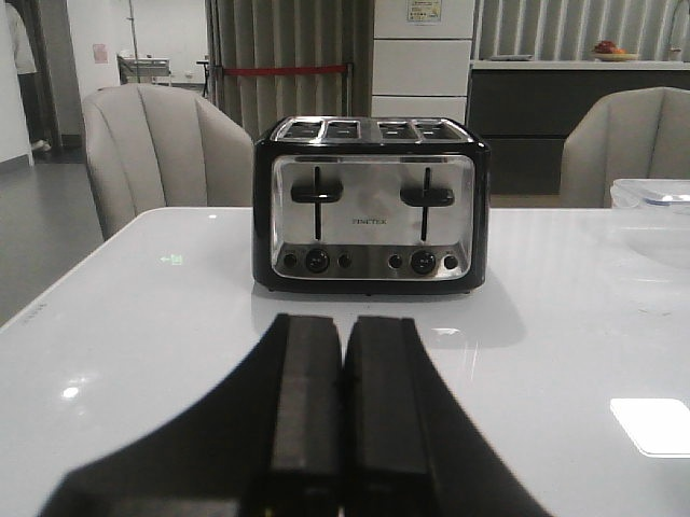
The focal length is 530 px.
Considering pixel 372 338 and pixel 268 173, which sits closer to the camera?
pixel 372 338

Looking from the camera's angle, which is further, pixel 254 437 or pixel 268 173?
pixel 268 173

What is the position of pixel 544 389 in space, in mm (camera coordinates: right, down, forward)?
(163, 127, 435)

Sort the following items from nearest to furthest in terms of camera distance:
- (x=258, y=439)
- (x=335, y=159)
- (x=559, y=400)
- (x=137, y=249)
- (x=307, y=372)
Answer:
(x=258, y=439) → (x=307, y=372) → (x=559, y=400) → (x=335, y=159) → (x=137, y=249)

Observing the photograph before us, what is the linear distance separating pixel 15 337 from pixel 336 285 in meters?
0.315

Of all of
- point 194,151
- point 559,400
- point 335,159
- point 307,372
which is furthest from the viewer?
point 194,151

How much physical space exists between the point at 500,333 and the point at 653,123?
1.401 meters

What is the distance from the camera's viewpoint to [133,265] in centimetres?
67.7

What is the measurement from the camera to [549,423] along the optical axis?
395 mm

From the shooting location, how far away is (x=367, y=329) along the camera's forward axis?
0.109 m

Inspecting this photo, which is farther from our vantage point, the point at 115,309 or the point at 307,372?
the point at 115,309

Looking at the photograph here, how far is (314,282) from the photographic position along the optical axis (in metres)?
0.572

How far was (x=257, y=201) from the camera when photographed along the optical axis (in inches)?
21.97

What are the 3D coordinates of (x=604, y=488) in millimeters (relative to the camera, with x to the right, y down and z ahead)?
(164, 161, 337)

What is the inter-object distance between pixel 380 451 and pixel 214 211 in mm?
863

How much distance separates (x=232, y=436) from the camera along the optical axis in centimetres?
7.3

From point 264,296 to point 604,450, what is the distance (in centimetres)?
36.1

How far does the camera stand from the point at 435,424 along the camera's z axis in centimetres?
8.0

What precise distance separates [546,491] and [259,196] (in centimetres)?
36.8

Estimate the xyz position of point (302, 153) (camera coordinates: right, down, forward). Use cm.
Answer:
(-4.4, -8.3, 53.9)

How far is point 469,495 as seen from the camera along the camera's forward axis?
0.216 feet

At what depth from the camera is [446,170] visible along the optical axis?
1.775 feet

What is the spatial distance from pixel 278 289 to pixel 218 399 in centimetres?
50.6
